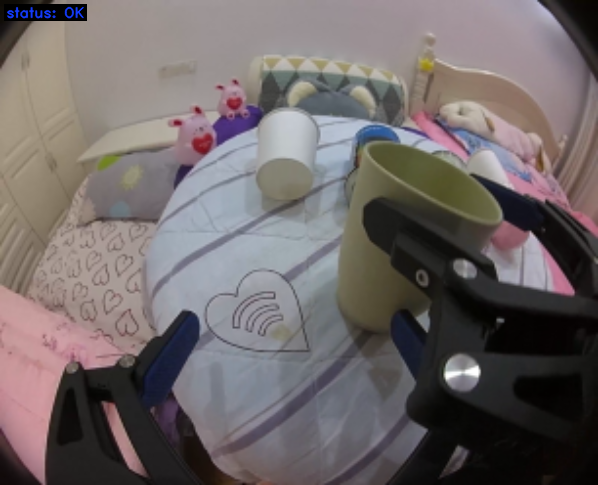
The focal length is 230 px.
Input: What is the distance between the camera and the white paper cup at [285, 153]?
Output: ~18.6cm
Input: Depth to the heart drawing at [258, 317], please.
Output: ~14.2cm
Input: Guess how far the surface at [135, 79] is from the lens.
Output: ~82.1cm
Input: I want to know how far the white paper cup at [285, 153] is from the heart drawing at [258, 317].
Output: ~13.4cm
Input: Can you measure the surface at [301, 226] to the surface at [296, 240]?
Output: ~1.6cm
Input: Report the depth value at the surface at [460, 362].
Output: ~2.9cm
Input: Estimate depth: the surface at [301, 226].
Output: ~19.7cm
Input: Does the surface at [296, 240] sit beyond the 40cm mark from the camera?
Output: no
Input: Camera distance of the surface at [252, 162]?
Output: ~26.2cm
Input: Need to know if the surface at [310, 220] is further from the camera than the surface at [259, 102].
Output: no
